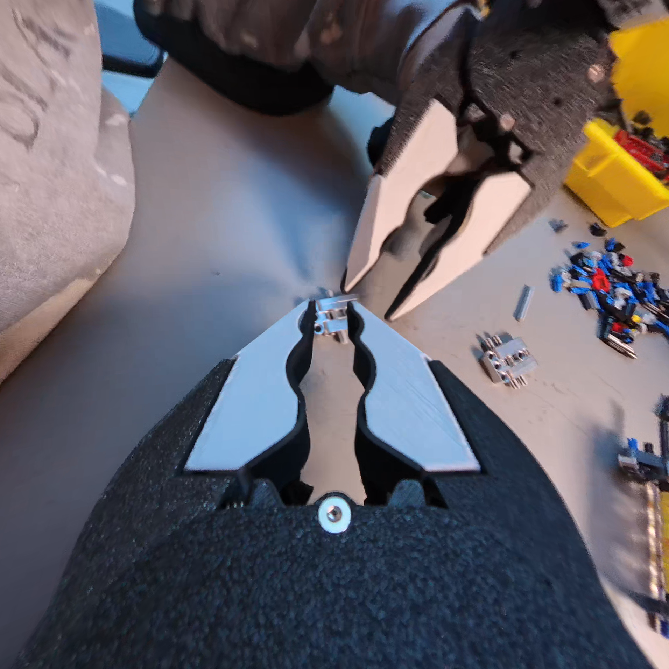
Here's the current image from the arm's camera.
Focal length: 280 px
**Question:** Which of these is closer to the viewer: the surface at [428, 154] or the surface at [591, 177]?
**Answer:** surface at [428, 154]

**Question:** From where the camera stands, is the surface at [344, 317] or the surface at [333, 461] closer?
**Answer:** surface at [333, 461]

**Question:** Camera distance of the surface at [475, 166] (cm)? Digits only.
**Answer:** 16.5

